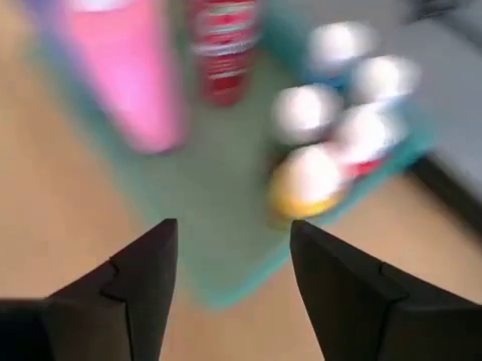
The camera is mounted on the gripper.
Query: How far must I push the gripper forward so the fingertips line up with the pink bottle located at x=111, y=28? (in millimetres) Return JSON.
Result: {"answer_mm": 75}
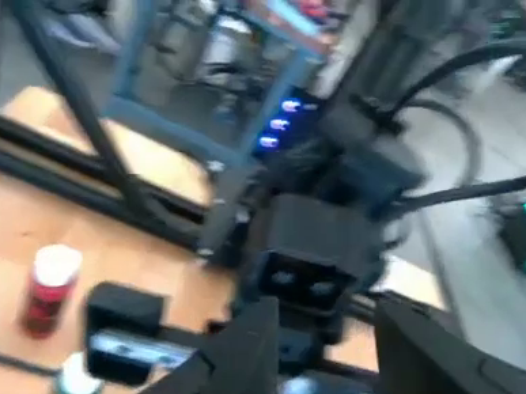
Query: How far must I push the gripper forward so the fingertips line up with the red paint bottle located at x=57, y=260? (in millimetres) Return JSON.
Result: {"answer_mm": 224}
